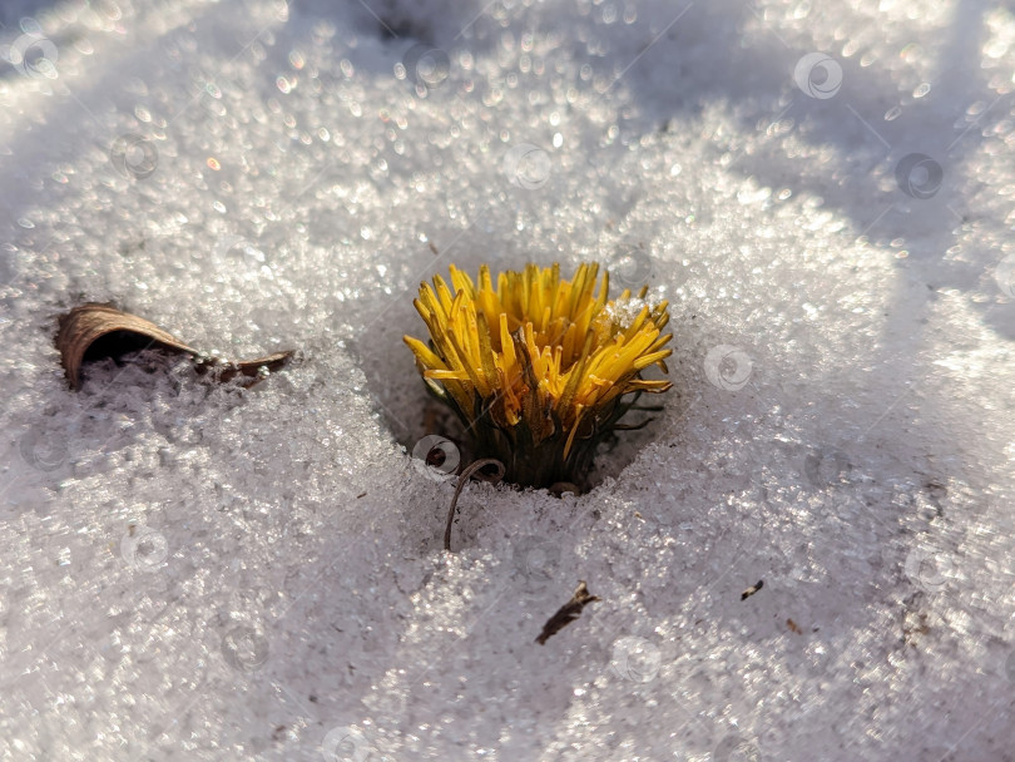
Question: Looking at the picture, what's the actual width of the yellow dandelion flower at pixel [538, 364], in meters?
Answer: 0.030

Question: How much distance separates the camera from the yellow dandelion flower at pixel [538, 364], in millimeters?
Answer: 123

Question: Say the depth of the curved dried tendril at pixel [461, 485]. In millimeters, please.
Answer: 128

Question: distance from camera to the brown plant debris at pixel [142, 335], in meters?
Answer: 0.133

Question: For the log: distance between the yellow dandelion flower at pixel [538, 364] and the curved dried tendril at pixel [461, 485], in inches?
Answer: 0.7

